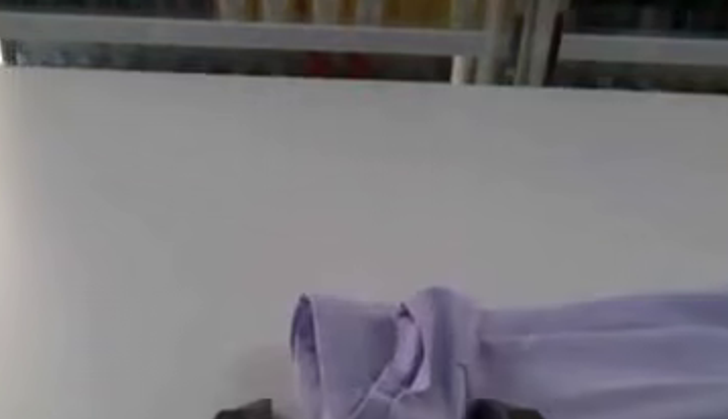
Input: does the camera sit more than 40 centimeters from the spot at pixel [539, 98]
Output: yes
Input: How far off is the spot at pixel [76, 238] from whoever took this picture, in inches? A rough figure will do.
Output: 13 inches
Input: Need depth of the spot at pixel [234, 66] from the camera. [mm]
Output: 1327 millimeters
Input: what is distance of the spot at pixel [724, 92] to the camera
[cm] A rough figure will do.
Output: 143 centimeters
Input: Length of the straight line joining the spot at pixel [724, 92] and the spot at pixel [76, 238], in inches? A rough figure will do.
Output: 56 inches
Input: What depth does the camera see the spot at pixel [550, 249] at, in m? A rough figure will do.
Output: 0.36 meters
